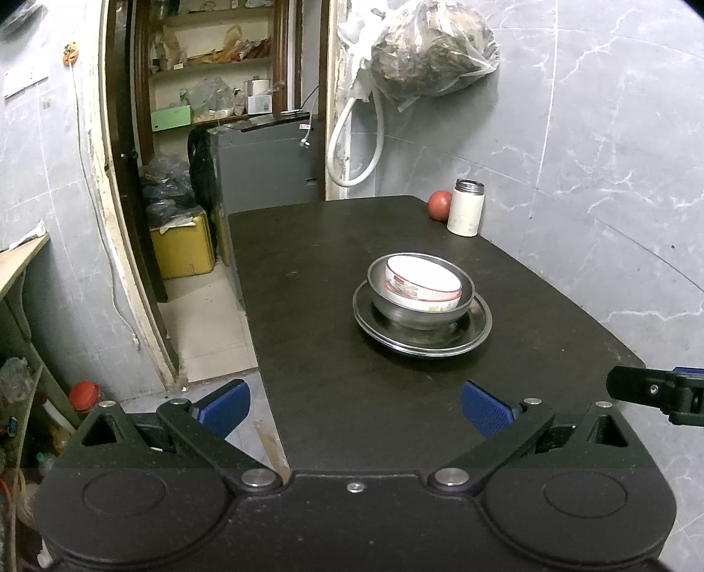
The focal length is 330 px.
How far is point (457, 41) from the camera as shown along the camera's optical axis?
0.416m

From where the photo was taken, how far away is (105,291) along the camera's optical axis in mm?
837

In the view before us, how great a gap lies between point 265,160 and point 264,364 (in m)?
1.093

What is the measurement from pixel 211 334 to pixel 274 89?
1539mm

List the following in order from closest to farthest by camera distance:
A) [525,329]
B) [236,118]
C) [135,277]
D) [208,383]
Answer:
[525,329] → [135,277] → [208,383] → [236,118]

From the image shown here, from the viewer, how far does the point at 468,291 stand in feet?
1.191

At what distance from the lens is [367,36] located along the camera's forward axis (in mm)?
564

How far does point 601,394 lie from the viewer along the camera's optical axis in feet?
0.984

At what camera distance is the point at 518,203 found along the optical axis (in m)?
0.537

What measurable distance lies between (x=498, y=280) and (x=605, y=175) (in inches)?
9.84

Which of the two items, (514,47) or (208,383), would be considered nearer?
(514,47)

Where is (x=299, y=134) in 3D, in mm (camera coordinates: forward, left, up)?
(1170, 225, 662)

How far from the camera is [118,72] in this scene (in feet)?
2.932

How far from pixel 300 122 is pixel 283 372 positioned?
114.8 cm

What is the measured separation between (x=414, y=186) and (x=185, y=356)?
3.845ft

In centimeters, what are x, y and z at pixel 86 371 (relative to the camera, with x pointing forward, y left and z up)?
(93.0, 103.5, -26.5)

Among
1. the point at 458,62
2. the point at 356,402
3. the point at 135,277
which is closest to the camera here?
the point at 356,402

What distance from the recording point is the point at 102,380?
98.7 cm

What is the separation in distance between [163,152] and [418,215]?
72.96 inches

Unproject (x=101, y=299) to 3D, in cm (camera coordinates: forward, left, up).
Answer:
(84.3, 83.3, 0.9)

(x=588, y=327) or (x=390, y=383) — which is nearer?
(x=390, y=383)

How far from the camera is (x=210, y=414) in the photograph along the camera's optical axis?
0.101 metres

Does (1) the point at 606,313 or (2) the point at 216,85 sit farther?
(2) the point at 216,85
